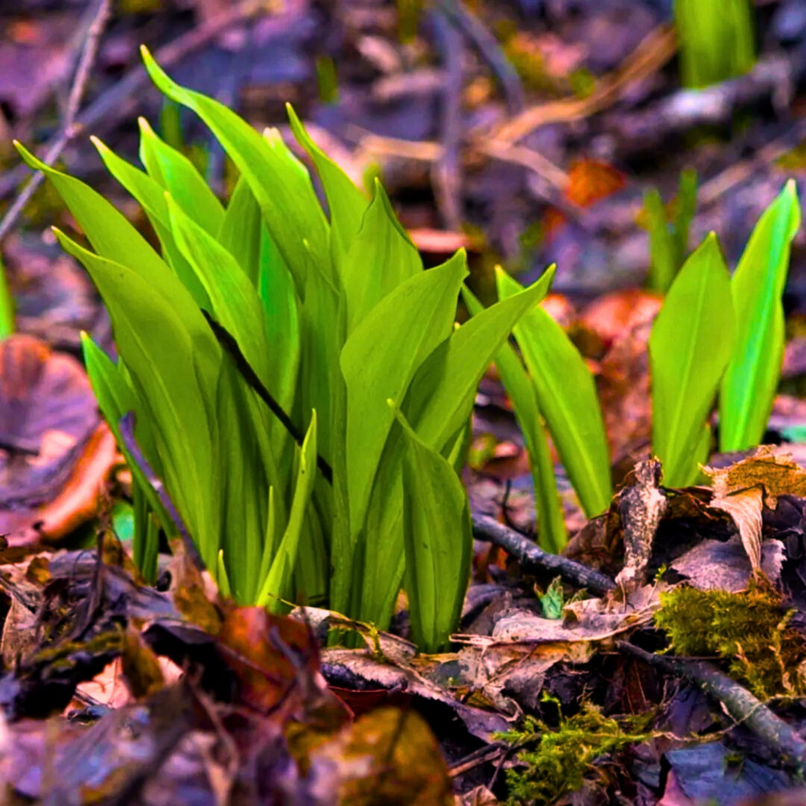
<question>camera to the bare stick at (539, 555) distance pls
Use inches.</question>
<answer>Its depth is about 17.4 inches.</answer>
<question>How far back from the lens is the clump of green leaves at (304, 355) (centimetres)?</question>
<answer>Roughly 43.1 centimetres.</answer>
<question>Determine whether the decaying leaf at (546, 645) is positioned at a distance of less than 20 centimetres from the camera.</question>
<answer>No</answer>
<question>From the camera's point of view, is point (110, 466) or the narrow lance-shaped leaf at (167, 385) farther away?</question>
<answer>Point (110, 466) is the more distant one.</answer>
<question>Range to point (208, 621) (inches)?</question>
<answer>The depth is 13.7 inches.</answer>
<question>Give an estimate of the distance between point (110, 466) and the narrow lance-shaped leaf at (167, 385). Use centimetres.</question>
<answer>Just about 19.7 centimetres.</answer>
